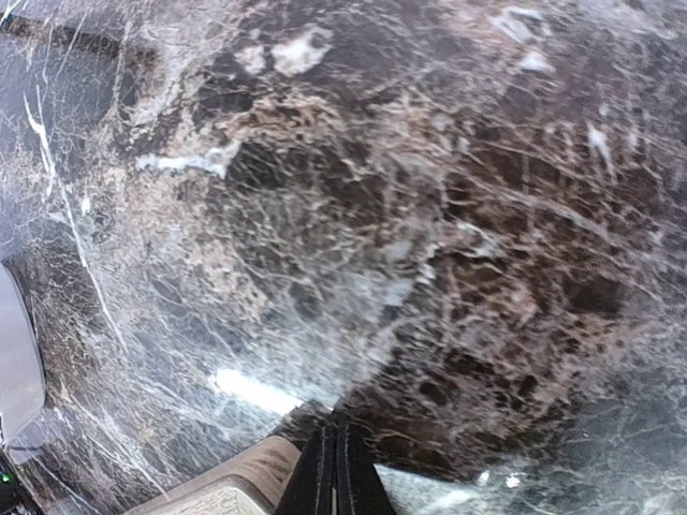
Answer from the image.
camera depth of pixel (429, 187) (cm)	7.7
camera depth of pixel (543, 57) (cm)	6.2
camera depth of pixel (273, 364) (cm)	10.1
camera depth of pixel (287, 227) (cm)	9.2
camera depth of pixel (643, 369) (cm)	6.2
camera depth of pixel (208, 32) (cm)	9.3
